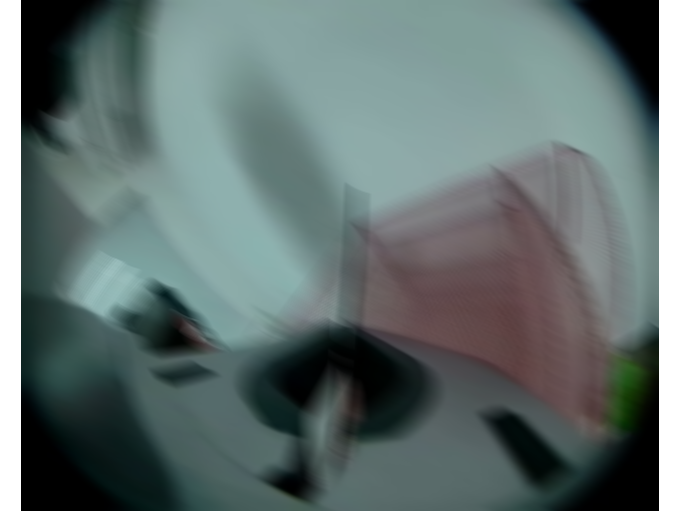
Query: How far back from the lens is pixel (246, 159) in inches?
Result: 11.8 inches.
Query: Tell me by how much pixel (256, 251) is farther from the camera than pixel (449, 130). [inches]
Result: 19.9 inches.
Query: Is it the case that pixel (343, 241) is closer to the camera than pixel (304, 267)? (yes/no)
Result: Yes.
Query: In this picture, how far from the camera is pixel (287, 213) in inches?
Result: 14.4 inches.
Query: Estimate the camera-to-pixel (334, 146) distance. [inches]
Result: 8.1 inches.
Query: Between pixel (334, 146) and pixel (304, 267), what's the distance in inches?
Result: 15.4 inches.
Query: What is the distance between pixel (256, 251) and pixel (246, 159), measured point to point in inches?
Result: 16.8 inches.
